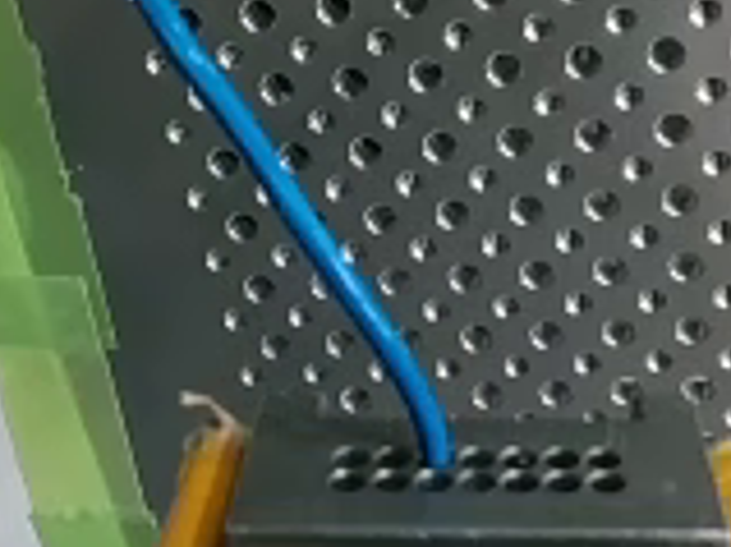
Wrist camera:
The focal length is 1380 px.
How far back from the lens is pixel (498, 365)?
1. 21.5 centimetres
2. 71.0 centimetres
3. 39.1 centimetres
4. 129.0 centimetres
3
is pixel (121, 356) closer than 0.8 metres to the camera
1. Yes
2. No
1
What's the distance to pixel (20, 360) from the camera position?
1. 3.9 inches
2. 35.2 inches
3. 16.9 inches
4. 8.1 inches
3
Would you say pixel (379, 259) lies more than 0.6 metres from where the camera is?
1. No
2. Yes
1
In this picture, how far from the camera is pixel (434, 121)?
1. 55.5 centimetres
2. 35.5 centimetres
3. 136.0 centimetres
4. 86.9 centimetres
2
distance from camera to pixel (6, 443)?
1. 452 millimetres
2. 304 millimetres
1
